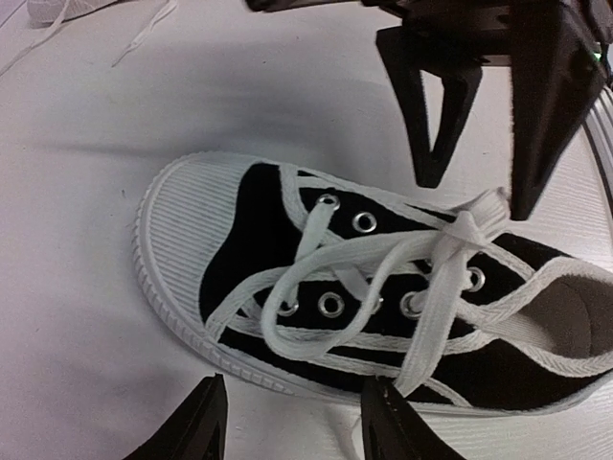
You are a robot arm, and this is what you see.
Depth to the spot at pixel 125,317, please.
14.6 cm

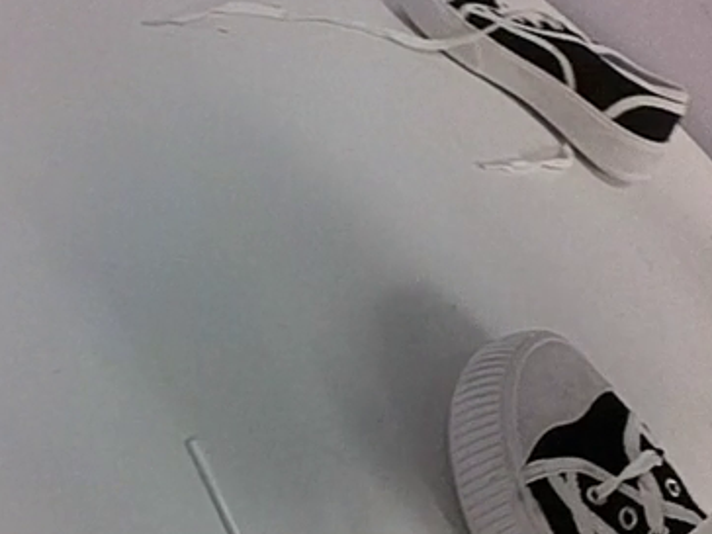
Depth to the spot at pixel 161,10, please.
39.6 cm

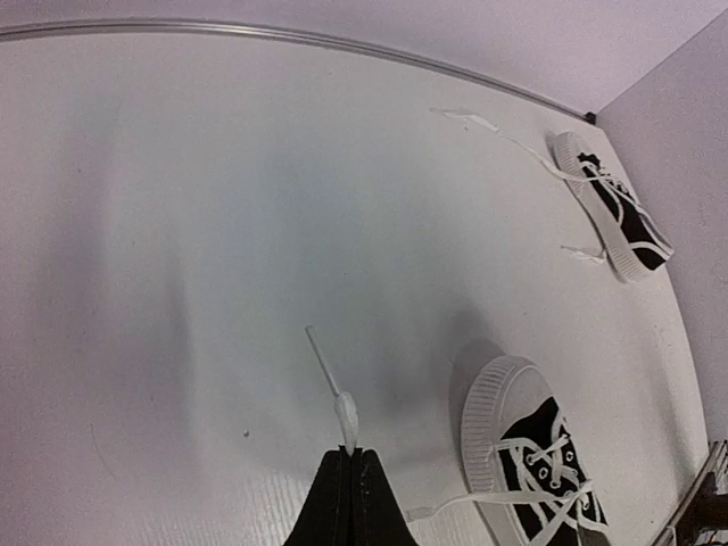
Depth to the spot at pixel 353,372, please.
26.5 cm

